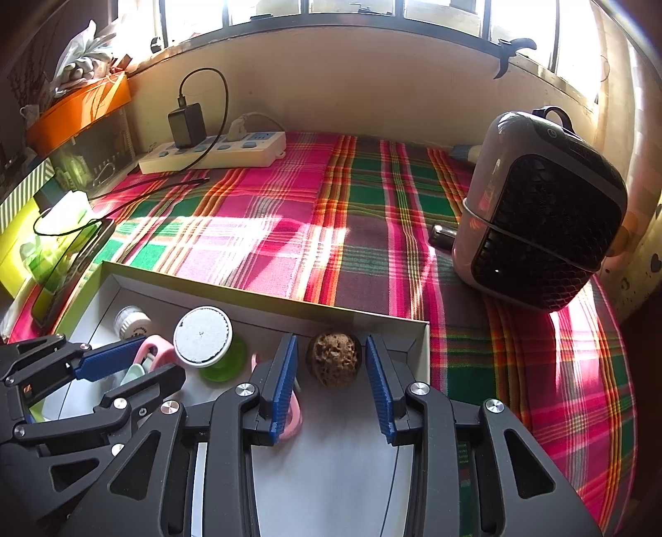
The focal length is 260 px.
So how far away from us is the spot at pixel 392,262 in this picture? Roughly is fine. 190 mm.
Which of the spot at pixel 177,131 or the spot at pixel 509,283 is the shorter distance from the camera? The spot at pixel 509,283.
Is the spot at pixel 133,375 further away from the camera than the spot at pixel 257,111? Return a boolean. False
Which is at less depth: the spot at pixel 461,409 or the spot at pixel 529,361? The spot at pixel 461,409.
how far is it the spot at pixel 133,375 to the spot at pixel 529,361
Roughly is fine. 254 mm.
